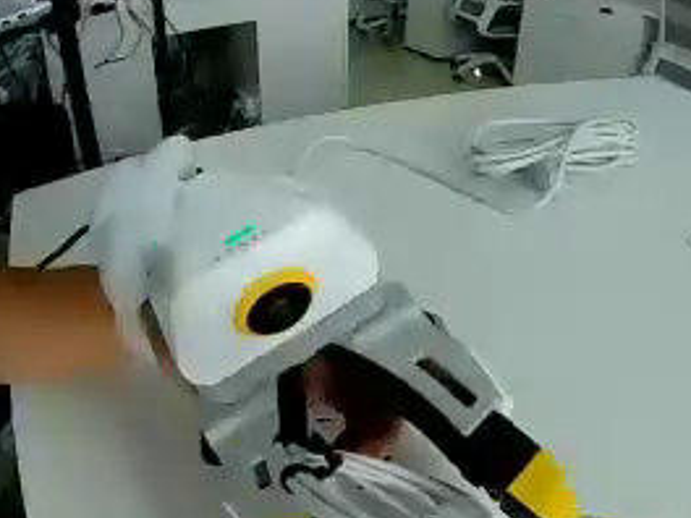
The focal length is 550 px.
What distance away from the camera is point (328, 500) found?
0.583ft

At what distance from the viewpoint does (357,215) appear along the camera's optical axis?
0.50m

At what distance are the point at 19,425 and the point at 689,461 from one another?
1.360ft

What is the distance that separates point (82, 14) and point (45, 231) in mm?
1618

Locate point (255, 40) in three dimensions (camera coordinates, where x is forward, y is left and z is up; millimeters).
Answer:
(2015, 374, 841)

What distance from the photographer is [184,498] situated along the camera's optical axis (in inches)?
10.38

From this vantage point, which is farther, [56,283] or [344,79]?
[344,79]

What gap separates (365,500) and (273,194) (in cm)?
11.1

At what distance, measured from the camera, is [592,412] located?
302 mm

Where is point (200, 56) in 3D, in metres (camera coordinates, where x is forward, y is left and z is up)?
(2.315, 0.677, 0.902)

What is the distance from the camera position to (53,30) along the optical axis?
0.78 m

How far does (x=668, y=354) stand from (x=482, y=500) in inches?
9.53

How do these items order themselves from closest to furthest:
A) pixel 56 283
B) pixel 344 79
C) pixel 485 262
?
pixel 56 283, pixel 485 262, pixel 344 79

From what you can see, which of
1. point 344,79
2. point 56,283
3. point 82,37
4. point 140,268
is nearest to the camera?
point 140,268

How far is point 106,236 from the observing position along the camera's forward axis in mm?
172

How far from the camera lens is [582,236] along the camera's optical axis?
0.47 metres

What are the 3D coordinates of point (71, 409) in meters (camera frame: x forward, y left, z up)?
(0.313, 0.178, -0.091)

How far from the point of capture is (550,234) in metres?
0.47

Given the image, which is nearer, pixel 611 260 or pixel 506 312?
pixel 506 312

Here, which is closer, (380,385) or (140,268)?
(140,268)

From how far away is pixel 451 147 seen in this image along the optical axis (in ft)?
2.07

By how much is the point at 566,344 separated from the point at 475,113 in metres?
0.47

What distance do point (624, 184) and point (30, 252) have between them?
625mm
